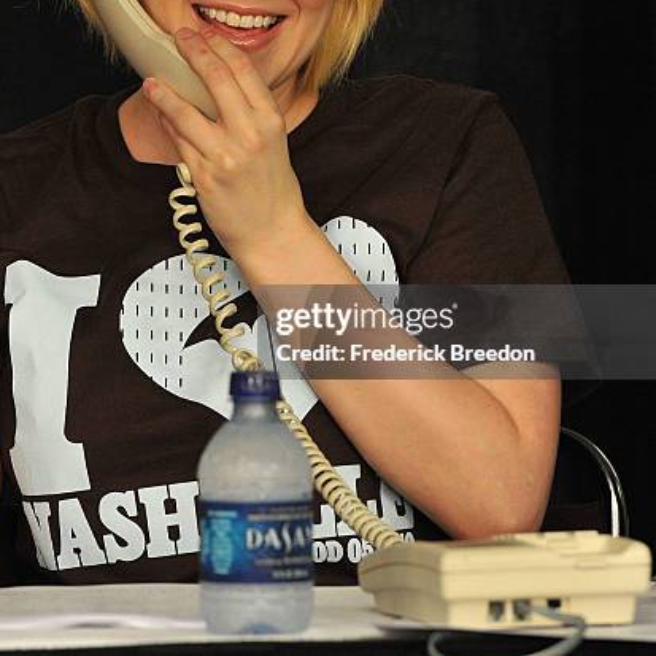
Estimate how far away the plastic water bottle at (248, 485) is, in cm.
445.3
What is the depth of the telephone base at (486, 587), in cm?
447.5
